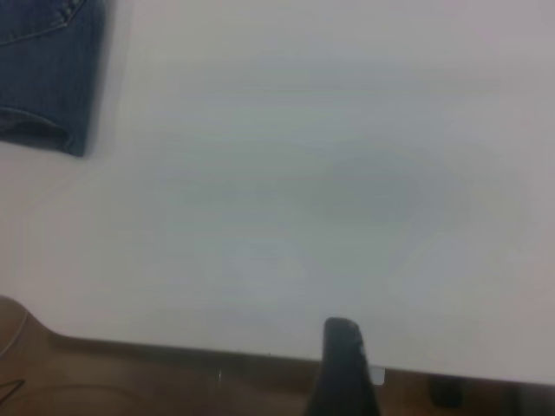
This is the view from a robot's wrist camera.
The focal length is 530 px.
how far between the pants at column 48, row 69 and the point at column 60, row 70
1.1 cm
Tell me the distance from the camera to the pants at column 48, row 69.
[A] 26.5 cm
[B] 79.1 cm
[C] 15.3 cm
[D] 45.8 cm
[D] 45.8 cm
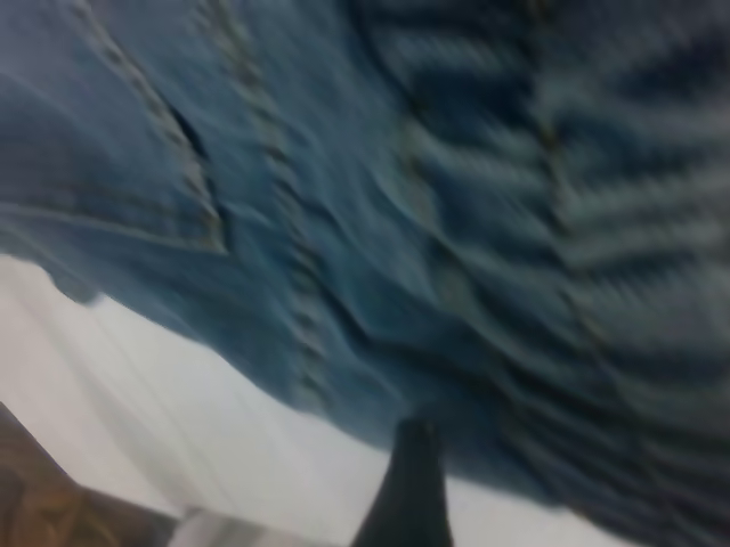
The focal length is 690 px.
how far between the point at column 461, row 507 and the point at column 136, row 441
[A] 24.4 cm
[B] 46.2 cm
[B] 46.2 cm
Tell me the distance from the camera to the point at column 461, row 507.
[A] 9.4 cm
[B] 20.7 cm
[A] 9.4 cm
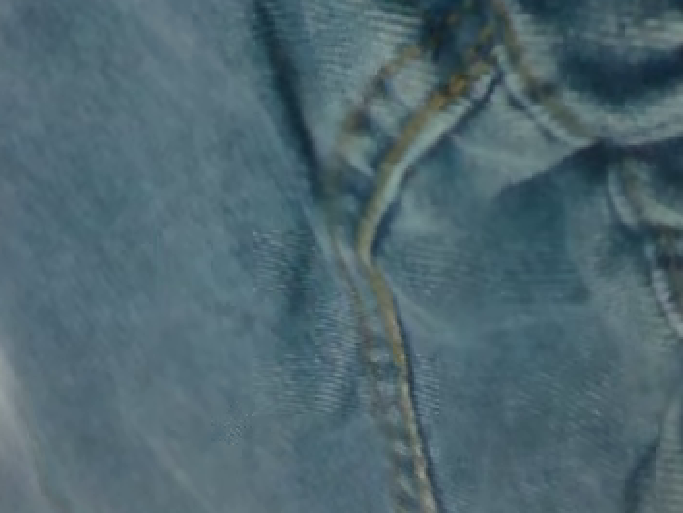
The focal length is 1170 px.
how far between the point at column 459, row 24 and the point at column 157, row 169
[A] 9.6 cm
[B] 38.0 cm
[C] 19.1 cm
[A] 9.6 cm
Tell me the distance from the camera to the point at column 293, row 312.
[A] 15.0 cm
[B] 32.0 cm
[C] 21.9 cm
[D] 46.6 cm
[C] 21.9 cm
